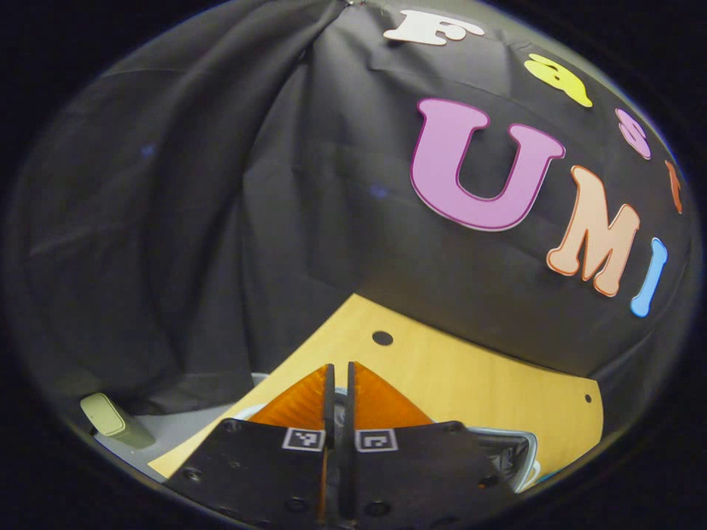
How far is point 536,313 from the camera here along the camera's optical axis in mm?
464

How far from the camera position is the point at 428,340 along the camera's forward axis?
22.12 inches

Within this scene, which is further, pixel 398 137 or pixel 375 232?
pixel 375 232

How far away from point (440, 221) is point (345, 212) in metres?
0.226

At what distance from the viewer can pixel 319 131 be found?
1.587 ft

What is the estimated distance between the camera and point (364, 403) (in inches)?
3.81

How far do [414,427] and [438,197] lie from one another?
0.485 m

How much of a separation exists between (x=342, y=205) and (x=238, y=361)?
820 mm

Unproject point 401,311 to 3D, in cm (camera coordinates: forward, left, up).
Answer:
(63.8, -13.4, -14.8)

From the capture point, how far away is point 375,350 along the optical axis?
1.631 ft

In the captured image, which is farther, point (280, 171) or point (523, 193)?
point (280, 171)

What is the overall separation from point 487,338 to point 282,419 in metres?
0.646

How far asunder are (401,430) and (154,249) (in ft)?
2.167

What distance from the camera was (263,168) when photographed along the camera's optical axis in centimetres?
56.3

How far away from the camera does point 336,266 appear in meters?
0.648

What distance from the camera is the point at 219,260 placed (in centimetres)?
63.2

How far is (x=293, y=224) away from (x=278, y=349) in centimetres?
63.4

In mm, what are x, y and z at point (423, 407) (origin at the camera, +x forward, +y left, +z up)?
(368, -139, -315)

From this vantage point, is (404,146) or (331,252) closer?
(404,146)

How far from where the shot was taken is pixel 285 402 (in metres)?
0.092

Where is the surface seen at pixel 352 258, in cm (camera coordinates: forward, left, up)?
(61.5, 0.3, 2.1)
